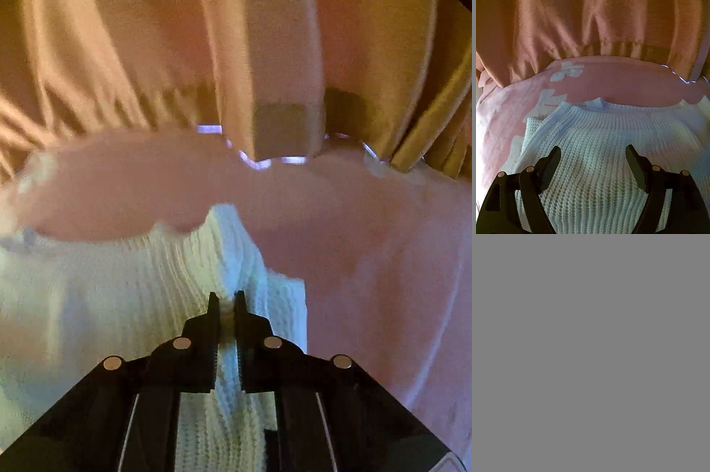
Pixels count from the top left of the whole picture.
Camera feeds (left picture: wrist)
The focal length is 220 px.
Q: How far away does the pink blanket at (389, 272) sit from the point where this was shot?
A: 178 millimetres
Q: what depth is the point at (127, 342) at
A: 138 millimetres
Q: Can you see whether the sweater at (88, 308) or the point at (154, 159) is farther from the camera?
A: the point at (154, 159)
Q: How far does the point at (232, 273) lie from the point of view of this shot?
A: 136 millimetres
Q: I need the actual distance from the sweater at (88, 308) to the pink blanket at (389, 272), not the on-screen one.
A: 274 millimetres
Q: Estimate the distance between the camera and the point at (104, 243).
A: 199 millimetres
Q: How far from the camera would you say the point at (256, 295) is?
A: 135 millimetres
